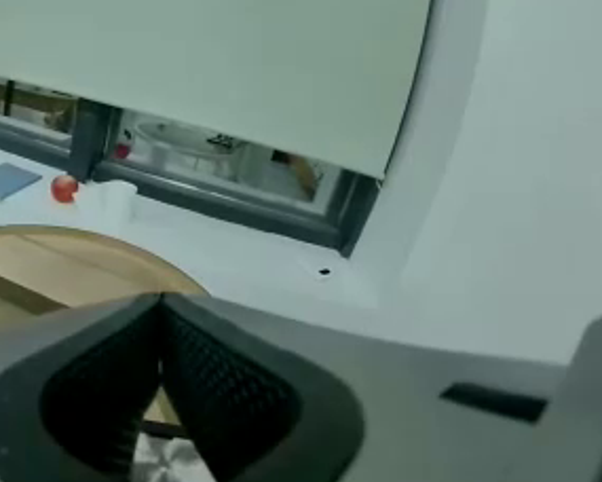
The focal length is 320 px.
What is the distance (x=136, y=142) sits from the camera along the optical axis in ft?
3.293

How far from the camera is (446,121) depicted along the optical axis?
0.800 metres

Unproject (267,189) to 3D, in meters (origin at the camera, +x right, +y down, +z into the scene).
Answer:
(-0.115, -0.182, 1.168)

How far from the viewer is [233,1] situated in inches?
25.97

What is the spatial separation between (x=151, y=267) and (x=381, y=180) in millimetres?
715

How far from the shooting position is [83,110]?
0.732m

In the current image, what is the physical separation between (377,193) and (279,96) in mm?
441

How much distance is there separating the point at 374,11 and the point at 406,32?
110 mm

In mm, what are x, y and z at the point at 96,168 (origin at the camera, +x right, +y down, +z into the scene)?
(-657, -214, 883)

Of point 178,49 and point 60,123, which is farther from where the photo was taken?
point 60,123

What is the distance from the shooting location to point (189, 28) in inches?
26.14

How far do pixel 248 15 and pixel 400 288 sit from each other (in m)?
0.809

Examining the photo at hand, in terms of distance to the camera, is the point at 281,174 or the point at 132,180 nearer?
the point at 132,180

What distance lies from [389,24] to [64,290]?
103.9cm

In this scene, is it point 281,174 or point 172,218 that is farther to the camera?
point 281,174

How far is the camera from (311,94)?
0.825 metres

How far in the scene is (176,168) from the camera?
1.084 m

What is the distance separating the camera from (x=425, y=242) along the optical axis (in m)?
0.863

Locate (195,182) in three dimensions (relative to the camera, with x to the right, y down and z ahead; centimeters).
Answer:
(-35.6, -19.3, 106.8)

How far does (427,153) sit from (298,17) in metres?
0.484

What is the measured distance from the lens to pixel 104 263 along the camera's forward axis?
0.589 metres
